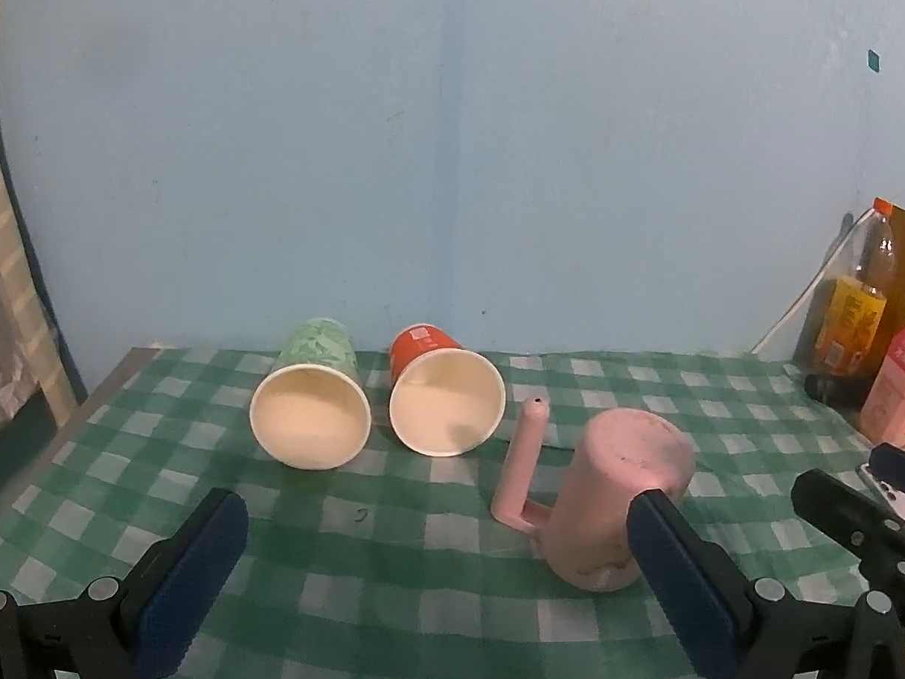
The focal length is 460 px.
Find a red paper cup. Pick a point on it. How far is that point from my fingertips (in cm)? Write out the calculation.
Where the fingertips would meet: pixel (434, 476), depth ≈ 13.1 cm
Red paper cup: pixel (447, 401), depth ≈ 37.2 cm
Ahead = object depth - fingertip depth = 37.2 - 13.1 = 24.1 cm
Right of the fingertips ≈ 1.1 cm
Down from the fingertips ≈ 0.1 cm
Straight-line distance = √(ahead² + right² + down²) = √(24.1² + 1.1² + 0.1²) = 24.1 cm
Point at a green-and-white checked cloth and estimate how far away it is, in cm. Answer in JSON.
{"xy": [390, 650], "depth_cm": 20.9}
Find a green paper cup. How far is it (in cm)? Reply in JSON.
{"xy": [311, 412], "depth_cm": 34.0}
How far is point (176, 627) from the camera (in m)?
0.06
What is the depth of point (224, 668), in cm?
18.4
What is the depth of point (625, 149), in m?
0.39
